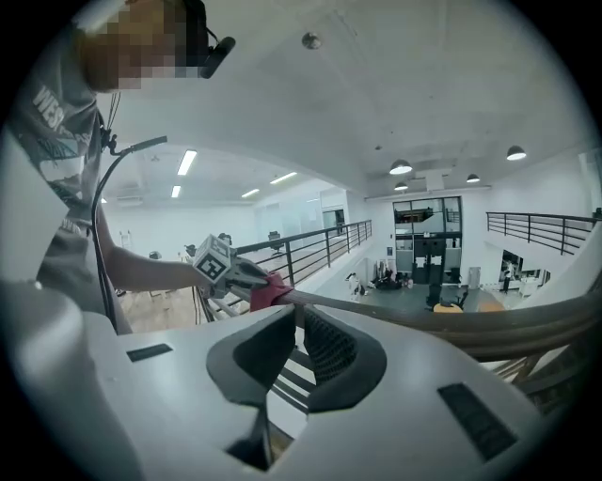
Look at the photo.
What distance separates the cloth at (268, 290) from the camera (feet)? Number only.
1.2
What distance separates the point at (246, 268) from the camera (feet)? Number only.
1.3
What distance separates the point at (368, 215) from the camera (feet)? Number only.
24.3
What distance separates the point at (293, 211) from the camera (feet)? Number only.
20.6
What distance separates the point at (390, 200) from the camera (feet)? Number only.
21.3
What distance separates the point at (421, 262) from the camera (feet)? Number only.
20.2
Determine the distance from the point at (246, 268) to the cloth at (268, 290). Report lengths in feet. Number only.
0.3
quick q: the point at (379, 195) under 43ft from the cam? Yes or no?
yes
